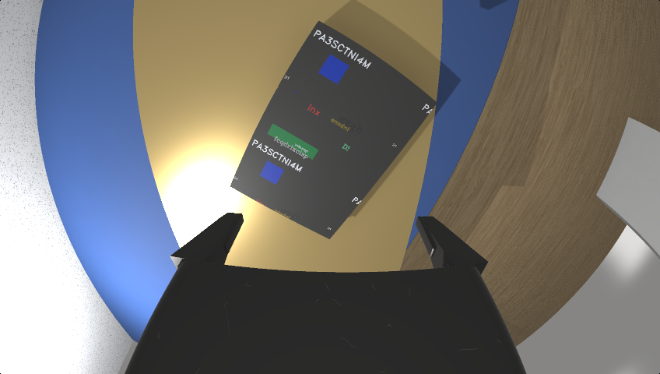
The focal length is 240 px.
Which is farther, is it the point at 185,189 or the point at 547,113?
the point at 547,113

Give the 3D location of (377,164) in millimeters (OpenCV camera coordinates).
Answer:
(49, -23, 240)

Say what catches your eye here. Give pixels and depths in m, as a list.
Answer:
- book (329, 132): 0.225 m

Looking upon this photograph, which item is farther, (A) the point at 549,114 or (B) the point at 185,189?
(A) the point at 549,114

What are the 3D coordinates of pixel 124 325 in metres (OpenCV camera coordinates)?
(-0.951, 0.641, 0.660)

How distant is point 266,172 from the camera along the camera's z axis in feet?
0.813

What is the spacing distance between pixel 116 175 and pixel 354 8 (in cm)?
43.3

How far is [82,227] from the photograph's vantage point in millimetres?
362

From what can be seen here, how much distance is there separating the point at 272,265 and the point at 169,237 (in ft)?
0.641

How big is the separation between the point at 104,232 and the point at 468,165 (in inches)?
59.51

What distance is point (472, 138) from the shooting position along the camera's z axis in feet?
3.491

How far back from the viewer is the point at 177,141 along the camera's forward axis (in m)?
0.259

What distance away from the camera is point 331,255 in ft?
1.110

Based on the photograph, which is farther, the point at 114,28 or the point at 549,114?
the point at 549,114

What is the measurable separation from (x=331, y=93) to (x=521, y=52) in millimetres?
1338

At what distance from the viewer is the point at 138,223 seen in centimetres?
33.3

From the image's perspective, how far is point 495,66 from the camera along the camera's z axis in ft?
0.666

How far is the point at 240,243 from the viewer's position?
33.5 cm
